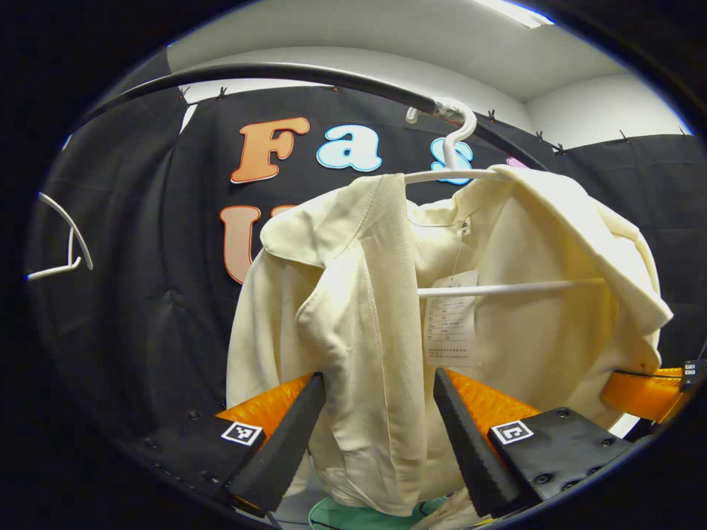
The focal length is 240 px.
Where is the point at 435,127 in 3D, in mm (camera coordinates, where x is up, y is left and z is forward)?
(690, -340, 824)

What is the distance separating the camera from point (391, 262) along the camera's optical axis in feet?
0.532

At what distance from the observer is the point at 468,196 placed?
0.190 m

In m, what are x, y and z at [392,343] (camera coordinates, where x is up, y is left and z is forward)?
(-0.063, -0.026, 0.156)

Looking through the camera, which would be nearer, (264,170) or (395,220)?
(395,220)

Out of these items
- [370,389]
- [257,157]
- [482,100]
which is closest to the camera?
[370,389]

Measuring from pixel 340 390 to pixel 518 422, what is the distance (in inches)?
4.70

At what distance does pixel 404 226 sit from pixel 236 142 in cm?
94.6

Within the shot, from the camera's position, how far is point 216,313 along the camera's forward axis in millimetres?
833

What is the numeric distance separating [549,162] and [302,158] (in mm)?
1310

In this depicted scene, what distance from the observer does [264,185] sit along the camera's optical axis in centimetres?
77.0

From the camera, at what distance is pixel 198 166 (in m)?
0.740

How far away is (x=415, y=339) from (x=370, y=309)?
0.132 ft

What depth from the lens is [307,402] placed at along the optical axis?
0.342 ft

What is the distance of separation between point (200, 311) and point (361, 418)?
3.033 feet

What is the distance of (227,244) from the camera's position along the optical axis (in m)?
0.784

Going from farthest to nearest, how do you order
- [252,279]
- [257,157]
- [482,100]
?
1. [482,100]
2. [257,157]
3. [252,279]

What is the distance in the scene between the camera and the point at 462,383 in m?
0.106

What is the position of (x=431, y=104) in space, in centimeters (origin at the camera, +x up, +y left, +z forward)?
(17.4, -6.8, 16.5)

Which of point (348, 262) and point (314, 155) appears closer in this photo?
point (348, 262)

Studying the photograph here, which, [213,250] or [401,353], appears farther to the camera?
[213,250]

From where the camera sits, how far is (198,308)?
31.57 inches

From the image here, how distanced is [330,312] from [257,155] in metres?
0.876
